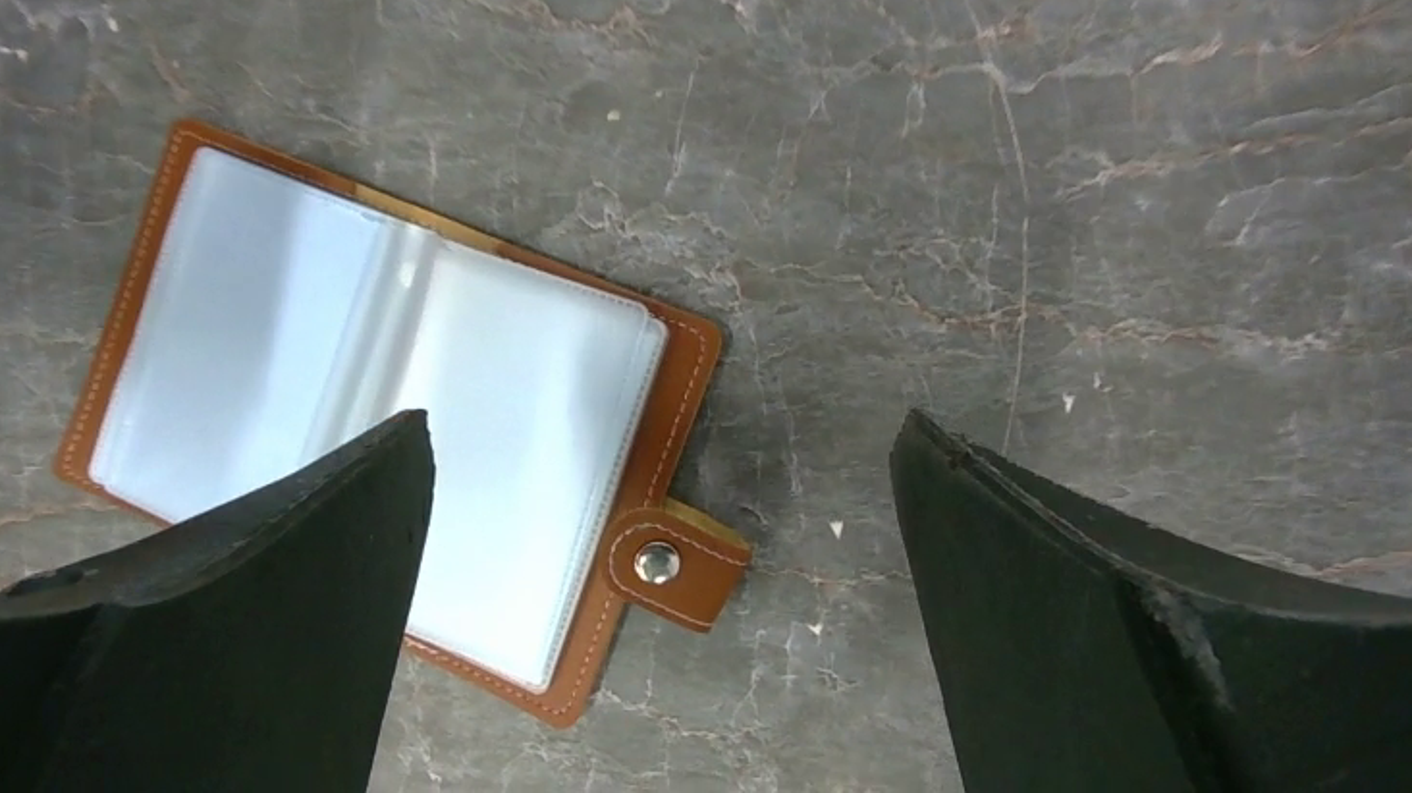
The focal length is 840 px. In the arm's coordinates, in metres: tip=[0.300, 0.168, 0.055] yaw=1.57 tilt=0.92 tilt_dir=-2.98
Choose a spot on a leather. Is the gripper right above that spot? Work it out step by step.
Leather: at (689, 599)
Going straight down, the gripper lands at: (699, 409)
Error right in the picture ≈ 0.000 m
Error up in the picture ≈ -0.040 m
Picture right, in the arm's axes = (cos(yaw), sin(yaw)) = (cos(1.57), sin(1.57)) = (0.001, 1.000)
Picture up, in the arm's axes = (-sin(yaw), cos(yaw)) = (-1.000, 0.001)
Move = error right × picture right + error up × picture up = 0.000 × (0.001, 1.000) + (-0.040) × (-1.000, 0.001) = (0.040, 0.000) m
Target = tip + move = (0.300, 0.168) + (0.040, 0.000) = (0.340, 0.168) m
Distance to move = √(0.040² + 0.000²) = 0.040 m
Lined up (within 0.02 m)? 0.040 ≥ 0.02, so no
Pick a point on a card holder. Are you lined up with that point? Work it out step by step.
Card holder: at (319, 309)
Going straight down, the gripper lands at: (699, 409)
Error right in the picture ≈ -0.095 m
Error up in the picture ≈ 0.024 m
Picture right, in the arm's axes = (cos(yaw), sin(yaw)) = (cos(1.57), sin(1.57)) = (0.001, 1.000)
Picture up, in the arm's axes = (-sin(yaw), cos(yaw)) = (-1.000, 0.001)
Move = error right × picture right + error up × picture up = -0.095 × (0.001, 1.000) + 0.024 × (-1.000, 0.001) = (-0.024, -0.095) m
Target = tip + move = (0.300, 0.168) + (-0.024, -0.095) = (0.276, 0.073) m
Distance to move = √((-0.024)² + (-0.095)²) = 0.098 m
Lined up (within 0.02 m)? 0.098 ≥ 0.02, so no
